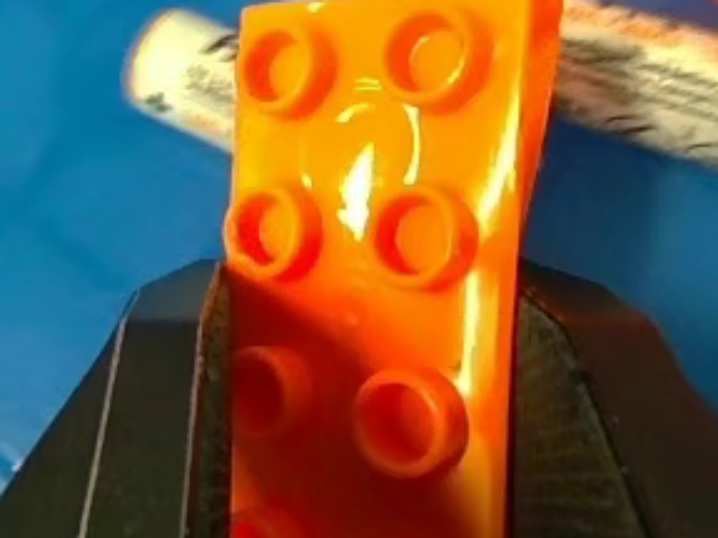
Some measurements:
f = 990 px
Q: What is the depth value of the spot at pixel (425, 250) in centimetres? Answer in JSON.
A: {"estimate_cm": 8.9}
Q: In the actual world, the spot at pixel (582, 439) is how far from the orange brick near (382, 252) in centimetres? Answer in JSON.
A: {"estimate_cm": 2.5}
Q: Check which of the orange brick near (382, 252) and the spot at pixel (614, 222) is farther from the camera. Answer in JSON.
A: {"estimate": "spot at pixel (614, 222)"}
Q: how far apart the spot at pixel (113, 252) and the spot at pixel (614, 222)
Give it in centimetres. Answer in JSON.
A: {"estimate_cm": 5.8}
Q: Which is the far one, the spot at pixel (651, 374) or the spot at pixel (113, 252)? Answer in JSON.
A: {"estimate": "spot at pixel (113, 252)"}
Q: Looking at this photo, what's the depth of the spot at pixel (679, 462) in centimetres? Answer in JSON.
A: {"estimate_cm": 6.8}
Q: Work out how far the spot at pixel (492, 212) is from the camera's viewpoint. Give it in centimetres. Answer in JSON.
A: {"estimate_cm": 8.7}
